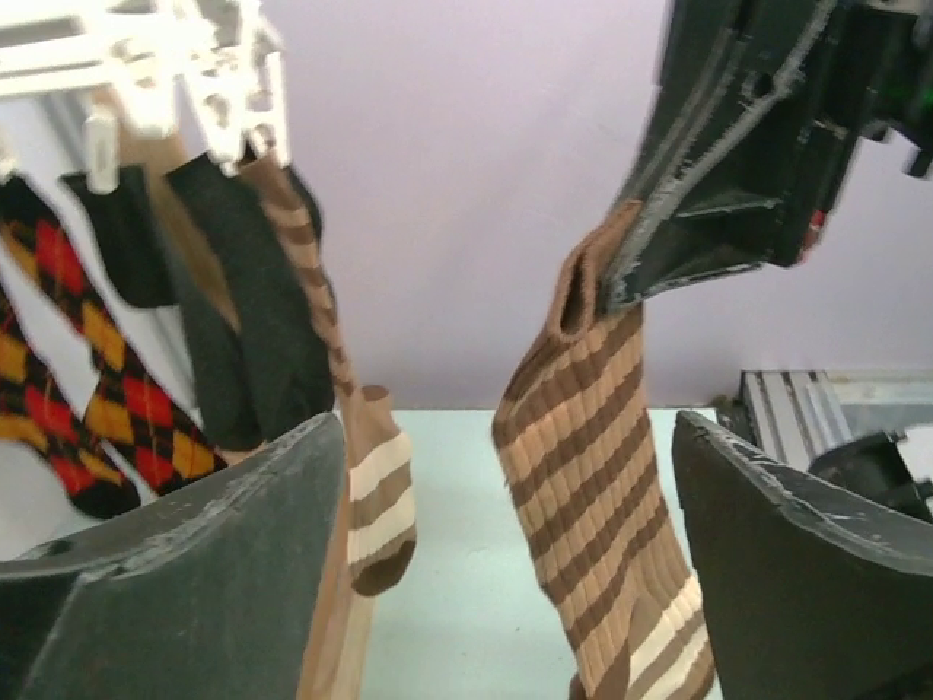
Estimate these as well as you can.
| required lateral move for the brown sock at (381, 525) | left |
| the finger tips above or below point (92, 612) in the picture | above |
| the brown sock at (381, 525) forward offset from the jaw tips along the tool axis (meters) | 0.11 |
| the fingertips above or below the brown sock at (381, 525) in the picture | above |
